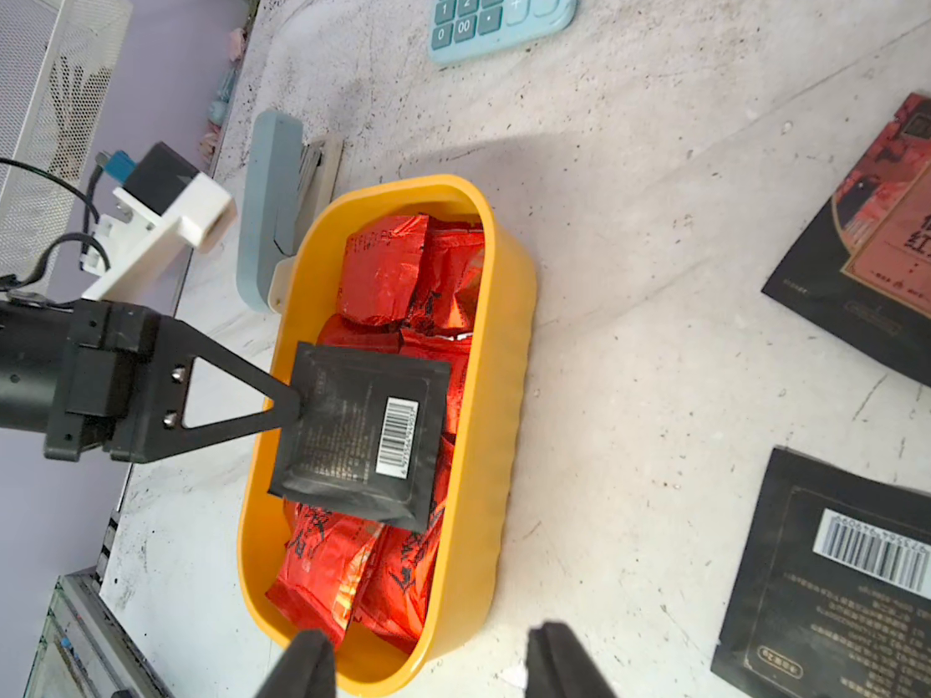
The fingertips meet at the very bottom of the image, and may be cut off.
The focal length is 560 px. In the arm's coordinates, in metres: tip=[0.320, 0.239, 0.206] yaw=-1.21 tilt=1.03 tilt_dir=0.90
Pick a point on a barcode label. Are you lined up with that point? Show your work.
Barcode label: pixel (883, 553)
Going straight down, the gripper lands at: (729, 607)
Error right in the picture ~ 0.054 m
Error up in the picture ~ 0.018 m
Picture right, in the arm's axes = (cos(yaw), sin(yaw)) = (cos(-1.21), sin(-1.21)) = (0.353, -0.936)
Picture up, in the arm's axes = (-sin(yaw), cos(yaw)) = (0.936, 0.353)
Move = error right * picture right + error up * picture up = 0.054 * (0.353, -0.936) + 0.018 * (0.936, 0.353) = (0.036, -0.044) m
Goal = tip + move = (0.320, 0.239) + (0.036, -0.044) = (0.356, 0.195) m
Distance to move = sqrt(0.036**2 + (-0.044)**2) = 0.057 m
Lined up (within 0.02 m)? 0.057 >= 0.02, so no
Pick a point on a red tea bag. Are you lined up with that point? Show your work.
Red tea bag: pixel (332, 543)
Going straight down, the gripper lands at: (729, 607)
Error right in the picture ~ -0.177 m
Error up in the picture ~ 0.023 m
Picture right, in the arm's axes = (cos(yaw), sin(yaw)) = (cos(-1.21), sin(-1.21)) = (0.353, -0.936)
Picture up, in the arm's axes = (-sin(yaw), cos(yaw)) = (0.936, 0.353)
Move = error right * picture right + error up * picture up = -0.177 * (0.353, -0.936) + 0.023 * (0.936, 0.353) = (-0.041, 0.174) m
Goal = tip + move = (0.320, 0.239) + (-0.041, 0.174) = (0.279, 0.413) m
Distance to move = sqrt((-0.041)**2 + 0.174**2) = 0.179 m
Lined up (within 0.02 m)? 0.179 >= 0.02, so no
